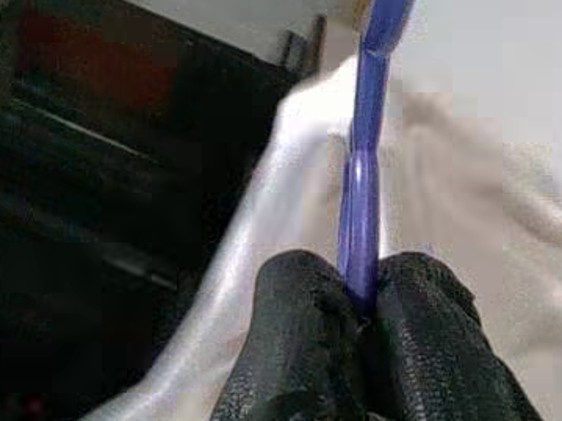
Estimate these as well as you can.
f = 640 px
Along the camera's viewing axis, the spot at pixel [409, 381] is 0.066 m out.
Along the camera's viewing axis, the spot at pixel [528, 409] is 0.065 m out.
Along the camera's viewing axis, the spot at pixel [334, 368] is 0.064 m out.
